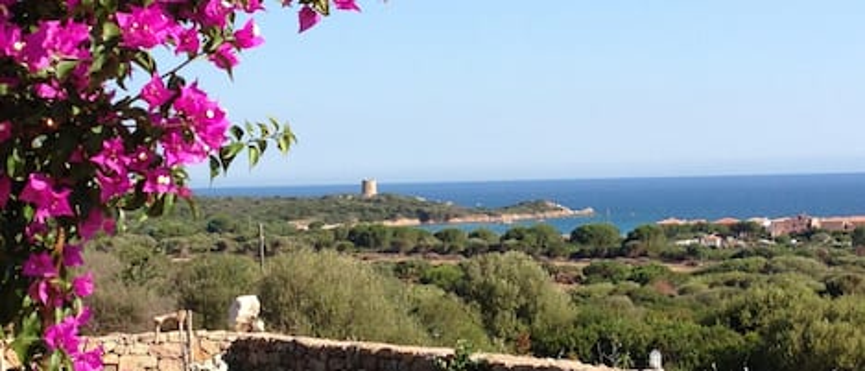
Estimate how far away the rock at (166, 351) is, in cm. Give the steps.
Opposite edges: (149, 350), (183, 351)
Real size ≈ 33.3 cm
Apparent size = √((183 - 149)² + (351 - 350)²) = 34 px
Focal length ≈ 1160 px
Depth = focal length × real size / apparent size = 1160 × 33.3 / 34 = 1136.1 cm
